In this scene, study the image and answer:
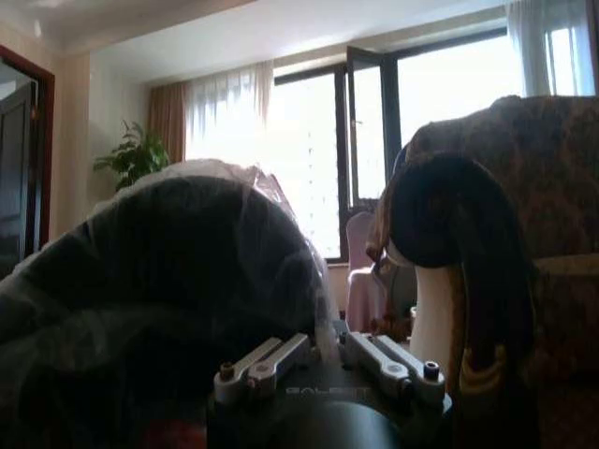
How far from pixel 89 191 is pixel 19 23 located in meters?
1.31

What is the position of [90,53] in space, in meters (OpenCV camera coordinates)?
(-2.212, -1.382, 3.162)

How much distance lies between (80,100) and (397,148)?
133.68 inches

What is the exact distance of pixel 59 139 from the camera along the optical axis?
3142 millimetres

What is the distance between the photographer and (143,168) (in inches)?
119.61

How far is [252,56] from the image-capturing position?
3.52 m

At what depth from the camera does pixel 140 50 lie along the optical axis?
326.9cm

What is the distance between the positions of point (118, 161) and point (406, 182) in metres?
3.23

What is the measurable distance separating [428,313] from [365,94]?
306.3cm

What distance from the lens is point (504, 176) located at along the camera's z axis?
1.16m

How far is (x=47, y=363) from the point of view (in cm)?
18.7

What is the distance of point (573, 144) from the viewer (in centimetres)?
114.5

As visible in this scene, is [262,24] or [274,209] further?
[262,24]

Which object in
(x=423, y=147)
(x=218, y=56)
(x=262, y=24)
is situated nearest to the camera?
(x=423, y=147)

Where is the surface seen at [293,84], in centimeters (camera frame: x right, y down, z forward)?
(-10.9, -137.1, 382.0)

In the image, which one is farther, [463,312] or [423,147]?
[423,147]

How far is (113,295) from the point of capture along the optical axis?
0.713 ft

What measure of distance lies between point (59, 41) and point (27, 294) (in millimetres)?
4074

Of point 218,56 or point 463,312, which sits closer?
point 463,312

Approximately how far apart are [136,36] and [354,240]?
2669 millimetres

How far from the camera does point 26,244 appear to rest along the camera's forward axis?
297.6 cm

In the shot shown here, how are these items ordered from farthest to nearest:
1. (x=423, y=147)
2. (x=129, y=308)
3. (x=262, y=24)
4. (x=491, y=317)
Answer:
(x=262, y=24), (x=423, y=147), (x=491, y=317), (x=129, y=308)

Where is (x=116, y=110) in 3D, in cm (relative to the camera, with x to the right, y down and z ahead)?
(-210.9, -101.7, 344.1)
